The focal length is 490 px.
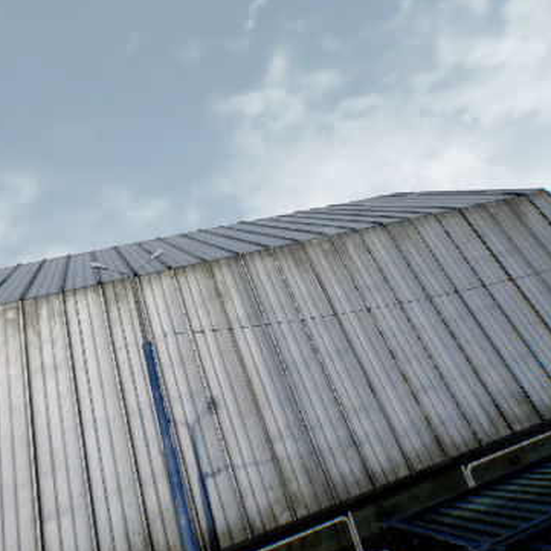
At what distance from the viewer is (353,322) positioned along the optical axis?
20169mm

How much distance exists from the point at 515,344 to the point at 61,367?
1761cm

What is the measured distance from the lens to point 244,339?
741 inches

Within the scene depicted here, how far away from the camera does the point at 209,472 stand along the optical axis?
1626 centimetres

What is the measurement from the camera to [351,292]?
20.9m

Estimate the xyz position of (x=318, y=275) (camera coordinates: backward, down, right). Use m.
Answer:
(-21.03, -0.08, 1.73)

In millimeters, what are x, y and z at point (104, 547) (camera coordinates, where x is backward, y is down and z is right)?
(-14667, 7673, -4953)

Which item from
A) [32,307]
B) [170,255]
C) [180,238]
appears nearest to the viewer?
[32,307]

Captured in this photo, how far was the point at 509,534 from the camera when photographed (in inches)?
272

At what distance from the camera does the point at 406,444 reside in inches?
712

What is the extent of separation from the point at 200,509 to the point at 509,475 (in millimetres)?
9435

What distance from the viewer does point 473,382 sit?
1989 cm

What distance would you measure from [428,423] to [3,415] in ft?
47.3

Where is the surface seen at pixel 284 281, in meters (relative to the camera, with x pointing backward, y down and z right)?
(-20.44, 0.18, 0.31)

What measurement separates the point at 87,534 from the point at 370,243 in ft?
50.2

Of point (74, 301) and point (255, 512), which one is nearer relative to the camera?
point (255, 512)

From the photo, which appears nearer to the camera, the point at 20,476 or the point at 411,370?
the point at 20,476

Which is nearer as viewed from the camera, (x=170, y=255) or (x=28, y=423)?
(x=28, y=423)

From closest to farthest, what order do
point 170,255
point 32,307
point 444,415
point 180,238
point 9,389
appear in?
point 9,389 < point 32,307 < point 444,415 < point 170,255 < point 180,238

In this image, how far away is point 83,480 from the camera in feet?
50.4

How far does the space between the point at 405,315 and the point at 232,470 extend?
922 cm

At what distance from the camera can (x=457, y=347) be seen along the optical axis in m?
20.6

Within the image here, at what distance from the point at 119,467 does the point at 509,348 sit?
609 inches
